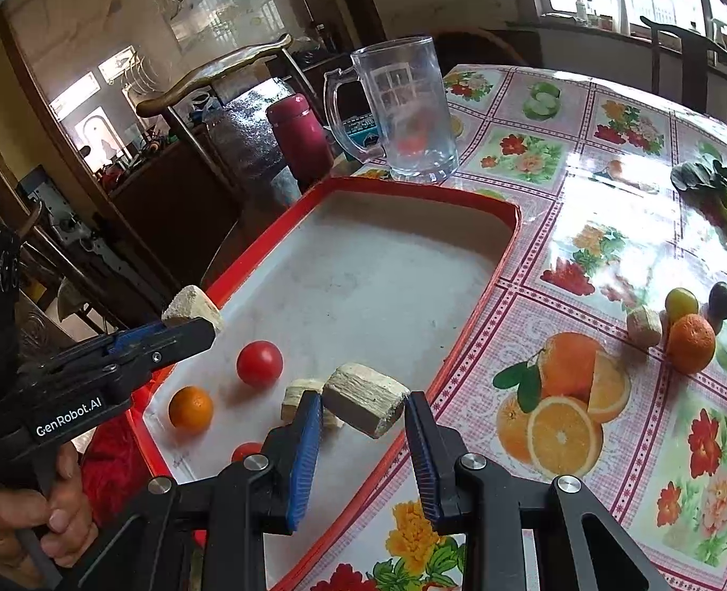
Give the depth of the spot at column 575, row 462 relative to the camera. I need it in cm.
12.7
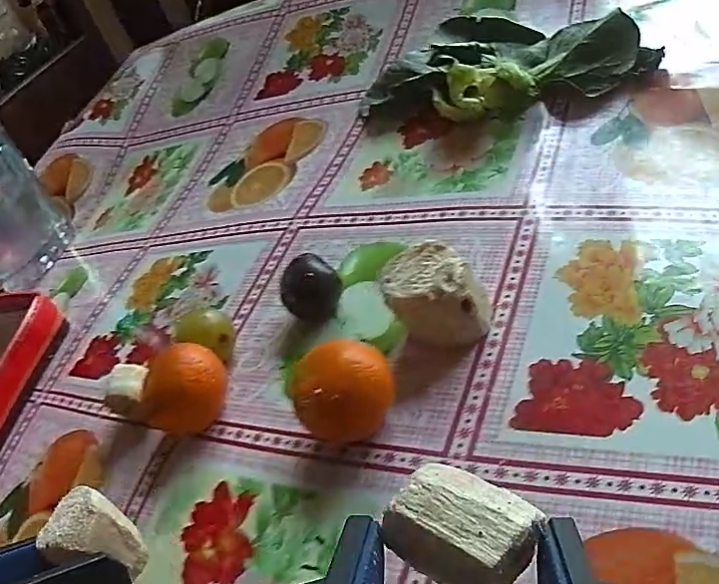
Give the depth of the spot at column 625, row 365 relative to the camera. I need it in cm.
18.5
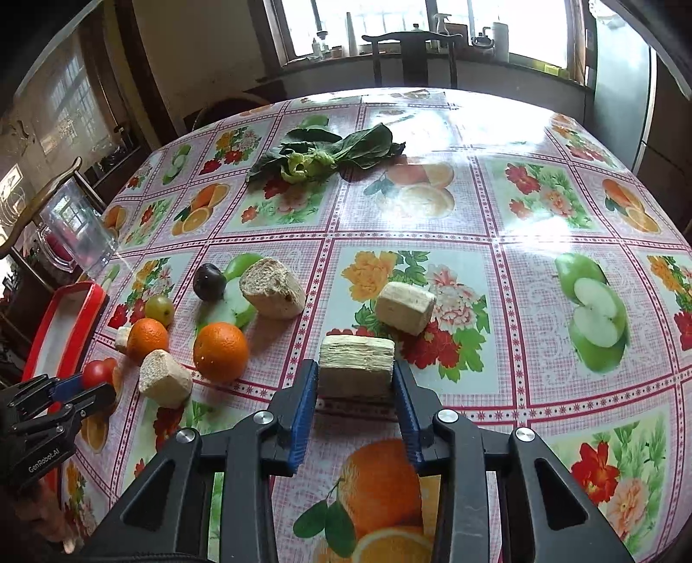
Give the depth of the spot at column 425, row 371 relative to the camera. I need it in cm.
12.9
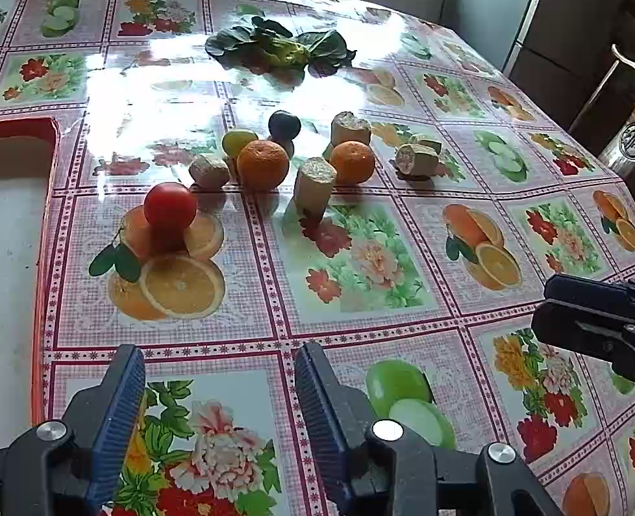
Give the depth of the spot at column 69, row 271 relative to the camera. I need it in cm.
19.4
